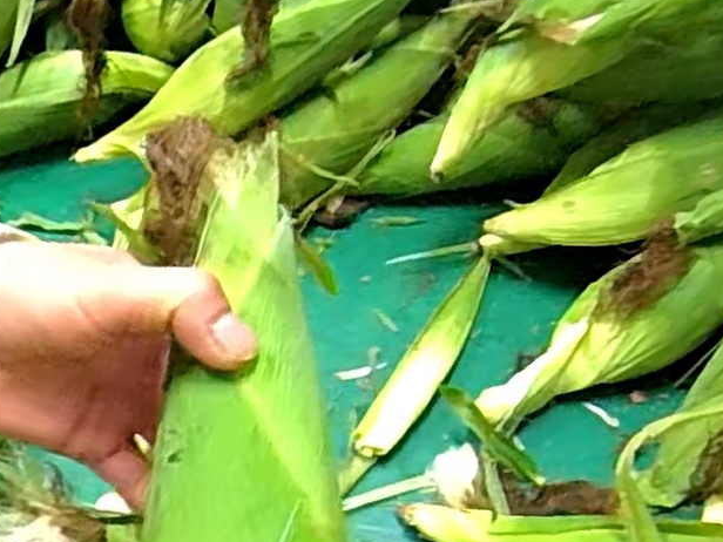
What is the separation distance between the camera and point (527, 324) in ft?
1.979

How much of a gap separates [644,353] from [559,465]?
88mm

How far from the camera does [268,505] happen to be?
0.263 meters

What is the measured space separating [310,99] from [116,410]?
0.345 metres

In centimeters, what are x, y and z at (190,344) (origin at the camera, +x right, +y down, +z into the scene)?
(-5.4, 2.3, 27.5)

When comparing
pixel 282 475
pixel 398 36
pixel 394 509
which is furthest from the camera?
pixel 398 36

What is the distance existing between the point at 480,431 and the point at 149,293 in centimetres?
29.6

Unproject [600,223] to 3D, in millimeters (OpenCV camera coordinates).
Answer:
(155, -31, 571)

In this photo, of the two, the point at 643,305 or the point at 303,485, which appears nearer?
the point at 303,485

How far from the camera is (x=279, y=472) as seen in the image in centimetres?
26.9

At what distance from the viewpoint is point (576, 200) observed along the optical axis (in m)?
0.581

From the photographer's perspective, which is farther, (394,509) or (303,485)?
(394,509)

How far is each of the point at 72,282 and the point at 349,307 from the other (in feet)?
1.107

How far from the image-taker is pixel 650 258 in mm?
547

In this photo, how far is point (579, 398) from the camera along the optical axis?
55.5cm

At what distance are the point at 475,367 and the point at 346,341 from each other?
8.9 cm

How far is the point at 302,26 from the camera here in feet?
1.940

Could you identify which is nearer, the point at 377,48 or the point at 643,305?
the point at 643,305

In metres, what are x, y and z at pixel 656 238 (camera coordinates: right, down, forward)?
(0.183, -0.020, 0.548)

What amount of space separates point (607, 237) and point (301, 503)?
36.7cm

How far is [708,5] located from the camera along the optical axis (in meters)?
0.502

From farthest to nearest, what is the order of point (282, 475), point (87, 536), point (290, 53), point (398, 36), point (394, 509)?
point (398, 36) > point (290, 53) > point (394, 509) > point (87, 536) > point (282, 475)

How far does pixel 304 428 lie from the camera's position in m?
0.281
